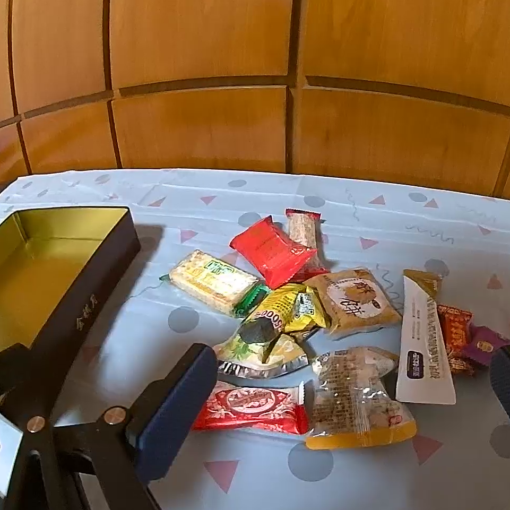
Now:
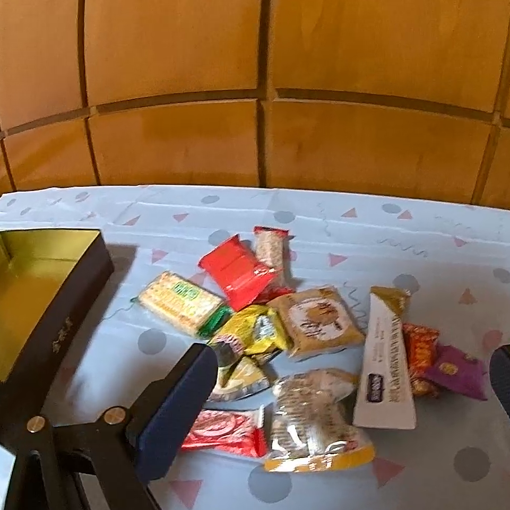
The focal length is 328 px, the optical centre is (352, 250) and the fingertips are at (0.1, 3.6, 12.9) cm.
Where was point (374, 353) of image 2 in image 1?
[412, 331]
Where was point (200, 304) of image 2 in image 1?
[235, 282]
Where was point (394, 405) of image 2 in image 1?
[435, 381]
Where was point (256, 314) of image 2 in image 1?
[294, 292]
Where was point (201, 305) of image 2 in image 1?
[236, 284]
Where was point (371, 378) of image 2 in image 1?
[410, 355]
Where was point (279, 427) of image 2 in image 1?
[322, 403]
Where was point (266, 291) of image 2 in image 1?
[301, 270]
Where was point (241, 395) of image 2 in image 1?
[280, 372]
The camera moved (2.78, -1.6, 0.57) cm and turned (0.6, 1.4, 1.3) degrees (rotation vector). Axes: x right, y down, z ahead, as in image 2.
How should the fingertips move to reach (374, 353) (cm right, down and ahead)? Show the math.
Match in image 1: (412, 331)
Lens distortion: small
Corrected for the turn = (412, 331) rotated by (-0.6, -1.4, -1.3) degrees = (406, 333)
Disparity in x = 406 - 374 = 32 px
Pixels from centre = 406 - 352 = 54 px
Depth = (focal length × move right - pixels from centre × move ahead) / disparity = (328 × 2.78 - 54 × 0.57) / 32 = (911.84 - 30.78) / 32 = 881.06 / 32 = 27.5 cm
Right of the camera ≈ 1.9 cm
Down from the camera ≈ 9.0 cm
From the fingertips = (right, down, depth) - fingertips = (1.9, 9.0, 27.5) - (0.1, 3.6, 12.9) = (1.8, 5.4, 14.6) cm
Between the fingers? no
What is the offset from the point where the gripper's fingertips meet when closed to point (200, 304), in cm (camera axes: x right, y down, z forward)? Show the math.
Match in image 1: (235, 282)
Lens distortion: too large to triangulate
Estimated depth ≈ 28.8 cm
Right of the camera ≈ -14.6 cm
Down from the camera ≈ 5.3 cm
From the fingertips = (right, down, depth) - fingertips = (-14.6, 5.3, 28.8) - (0.1, 3.6, 12.9) = (-14.7, 1.7, 15.9) cm
Between the fingers? no
